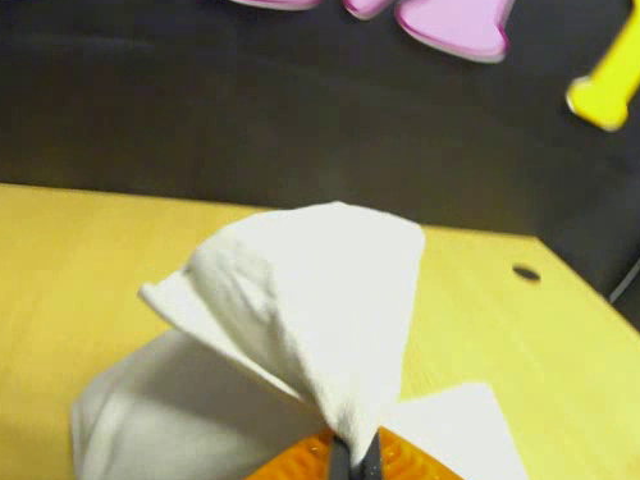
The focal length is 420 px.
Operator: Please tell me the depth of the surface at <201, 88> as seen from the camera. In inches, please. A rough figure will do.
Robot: Approximately 17 inches.
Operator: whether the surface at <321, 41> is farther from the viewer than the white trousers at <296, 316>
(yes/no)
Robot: Yes.
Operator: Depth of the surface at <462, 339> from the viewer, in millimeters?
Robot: Approximately 425 millimeters.
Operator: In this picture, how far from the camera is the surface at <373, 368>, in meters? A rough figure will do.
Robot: Approximately 0.13 meters.
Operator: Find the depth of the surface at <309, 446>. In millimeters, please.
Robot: Approximately 113 millimeters.
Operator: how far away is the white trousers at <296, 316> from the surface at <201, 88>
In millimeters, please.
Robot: Approximately 400 millimeters.
